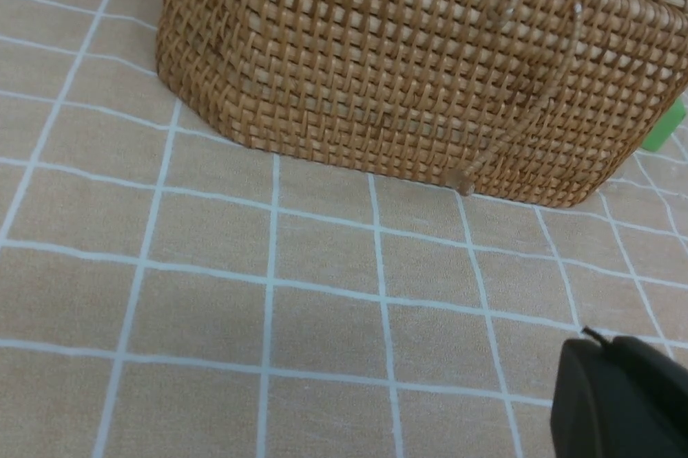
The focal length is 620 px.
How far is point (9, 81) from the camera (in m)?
0.266
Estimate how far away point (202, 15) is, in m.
0.262
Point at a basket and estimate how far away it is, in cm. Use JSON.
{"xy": [439, 75], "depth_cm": 26.1}
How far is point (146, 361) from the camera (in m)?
0.203
